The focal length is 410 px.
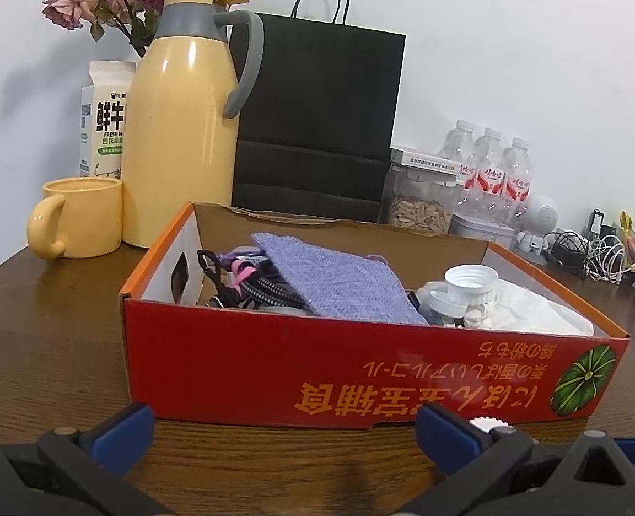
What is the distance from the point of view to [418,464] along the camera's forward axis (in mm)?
195

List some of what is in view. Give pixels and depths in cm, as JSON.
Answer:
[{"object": "red cardboard box", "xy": [344, 372], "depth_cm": 19.7}, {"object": "yellow mug", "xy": [80, 218], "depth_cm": 38.4}, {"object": "yellow thermos", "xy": [184, 124], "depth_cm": 41.6}, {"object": "black paper bag", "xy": [317, 113], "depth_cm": 57.6}, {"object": "purple cloth", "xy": [333, 284], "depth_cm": 24.9}, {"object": "milk carton", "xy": [105, 118], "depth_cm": 46.9}]

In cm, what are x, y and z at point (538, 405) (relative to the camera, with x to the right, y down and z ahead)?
(14.9, 9.3, 23.3)

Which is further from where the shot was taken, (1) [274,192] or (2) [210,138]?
(1) [274,192]

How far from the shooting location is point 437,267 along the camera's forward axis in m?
0.442

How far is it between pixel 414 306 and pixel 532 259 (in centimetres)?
59.2

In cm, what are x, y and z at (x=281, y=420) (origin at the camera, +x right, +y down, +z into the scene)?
(-1.8, 8.5, 20.4)

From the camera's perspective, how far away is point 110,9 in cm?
46.8

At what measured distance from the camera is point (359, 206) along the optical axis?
617mm

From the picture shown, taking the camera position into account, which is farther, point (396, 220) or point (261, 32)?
point (396, 220)

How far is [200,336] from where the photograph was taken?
0.590ft

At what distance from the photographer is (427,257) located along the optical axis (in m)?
0.437

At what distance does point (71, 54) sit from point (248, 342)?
69.5 cm

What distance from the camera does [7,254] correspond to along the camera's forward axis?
0.665 meters

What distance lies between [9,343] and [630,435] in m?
0.481

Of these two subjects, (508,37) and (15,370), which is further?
(508,37)

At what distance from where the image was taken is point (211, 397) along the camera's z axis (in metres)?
0.193

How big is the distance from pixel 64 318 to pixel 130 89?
0.917 ft
